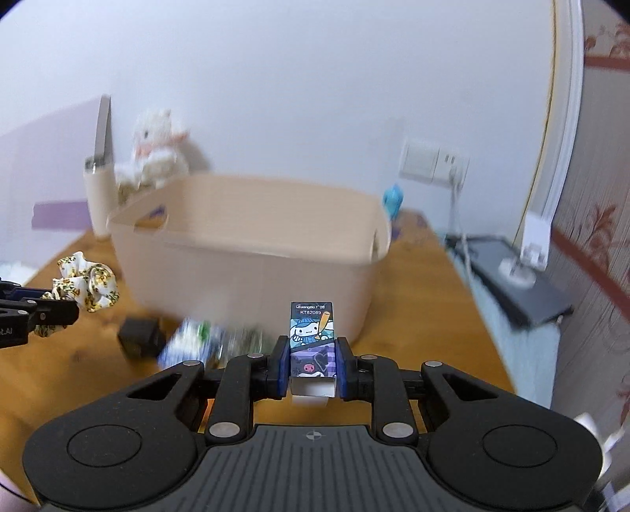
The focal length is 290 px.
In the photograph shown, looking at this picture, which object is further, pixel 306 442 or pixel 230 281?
pixel 230 281

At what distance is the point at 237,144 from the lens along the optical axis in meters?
0.647

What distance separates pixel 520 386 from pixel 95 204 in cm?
88.0

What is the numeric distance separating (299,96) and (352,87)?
0.396 ft

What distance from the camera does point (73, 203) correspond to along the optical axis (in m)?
0.631

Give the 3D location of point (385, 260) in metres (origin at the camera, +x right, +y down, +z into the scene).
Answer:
(0.123, -0.028, 0.479)

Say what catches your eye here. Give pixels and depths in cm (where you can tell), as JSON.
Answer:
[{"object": "basket", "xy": [252, 268], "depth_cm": 23.8}, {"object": "scrunchie", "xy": [89, 286]}, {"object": "black block", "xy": [140, 337], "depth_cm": 24.7}, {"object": "small cartoon-printed box", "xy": [312, 335], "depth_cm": 13.7}]

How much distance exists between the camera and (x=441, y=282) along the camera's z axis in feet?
1.438

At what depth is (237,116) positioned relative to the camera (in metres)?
0.609

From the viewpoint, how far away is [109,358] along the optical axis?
0.836 ft

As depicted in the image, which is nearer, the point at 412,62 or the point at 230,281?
the point at 230,281

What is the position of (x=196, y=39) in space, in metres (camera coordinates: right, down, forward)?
(-0.273, -0.564, 0.493)

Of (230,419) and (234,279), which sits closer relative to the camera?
(230,419)

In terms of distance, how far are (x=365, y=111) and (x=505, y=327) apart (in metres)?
0.550

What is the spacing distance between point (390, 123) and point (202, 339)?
59.8 centimetres

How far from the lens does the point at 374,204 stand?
37.1cm

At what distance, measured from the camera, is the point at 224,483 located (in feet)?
0.135

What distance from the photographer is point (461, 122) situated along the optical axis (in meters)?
0.570
